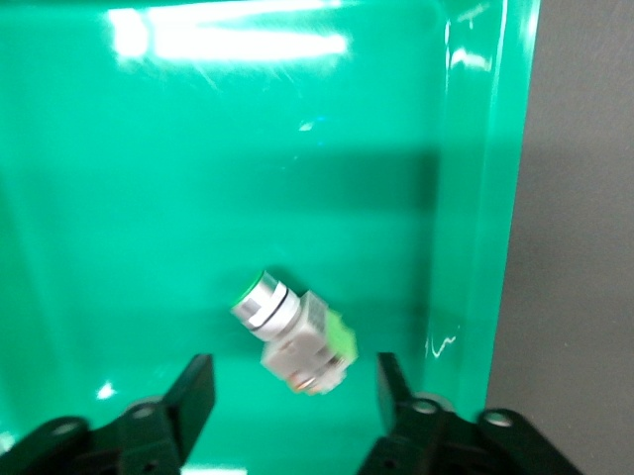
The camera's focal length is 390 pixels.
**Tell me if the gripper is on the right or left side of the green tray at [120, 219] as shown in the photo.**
right

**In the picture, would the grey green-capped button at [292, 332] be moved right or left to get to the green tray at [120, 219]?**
left

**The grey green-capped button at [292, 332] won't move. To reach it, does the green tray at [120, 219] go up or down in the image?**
down

